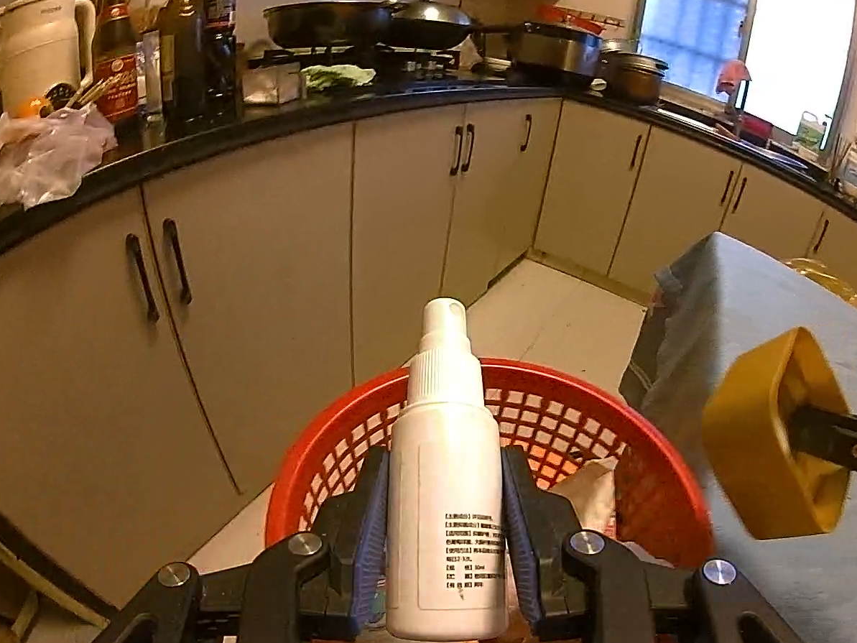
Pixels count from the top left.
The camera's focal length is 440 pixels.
Pick the nearer of the red basket at pixel (335, 478) and the upright white spray bottle at pixel (447, 499).
(A) the red basket (B) the upright white spray bottle
B
From this photo, how wide is the upright white spray bottle at pixel (447, 499)?
(A) 22.3 cm (B) 5.5 cm (C) 11.1 cm (D) 2.8 cm
D
